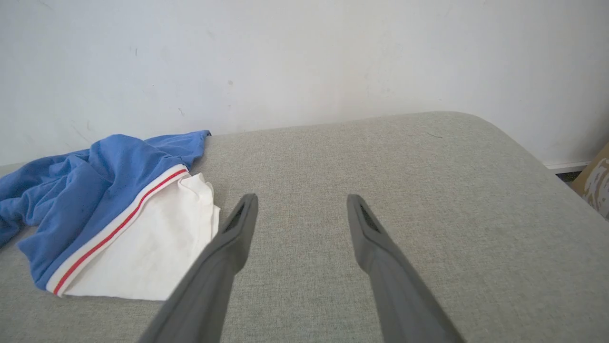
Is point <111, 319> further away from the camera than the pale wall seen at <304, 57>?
No

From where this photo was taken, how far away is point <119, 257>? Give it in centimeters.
21.3 centimeters

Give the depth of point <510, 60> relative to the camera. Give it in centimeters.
42.5 centimeters

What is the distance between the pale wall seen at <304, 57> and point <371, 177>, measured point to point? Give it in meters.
0.278 meters

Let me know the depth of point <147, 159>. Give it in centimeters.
27.4 centimeters

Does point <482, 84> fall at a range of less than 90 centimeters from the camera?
Yes

